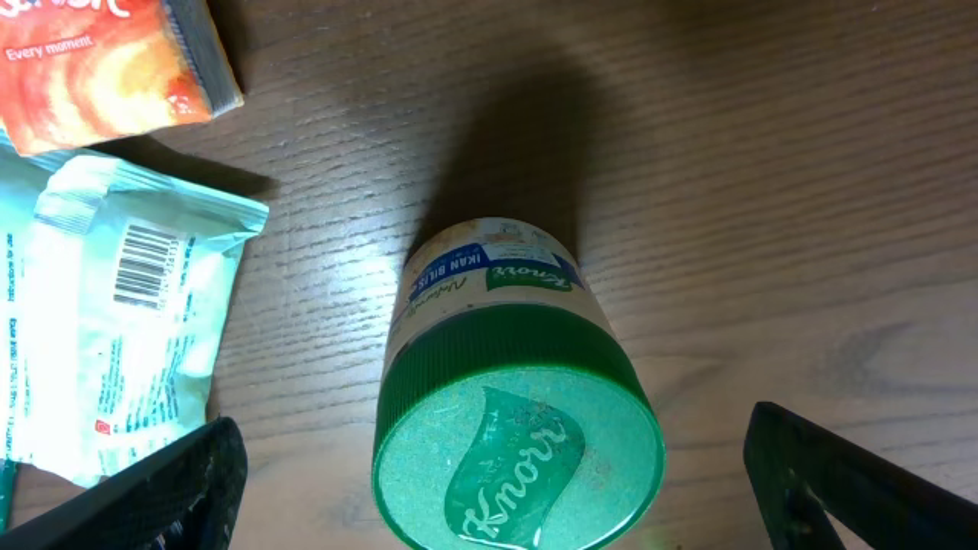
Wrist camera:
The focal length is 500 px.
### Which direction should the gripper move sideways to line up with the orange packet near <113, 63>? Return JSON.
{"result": "left"}

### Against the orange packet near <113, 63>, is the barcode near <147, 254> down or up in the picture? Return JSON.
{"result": "down"}

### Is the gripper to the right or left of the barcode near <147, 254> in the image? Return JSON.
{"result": "right"}

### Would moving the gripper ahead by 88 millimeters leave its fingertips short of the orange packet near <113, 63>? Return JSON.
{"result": false}

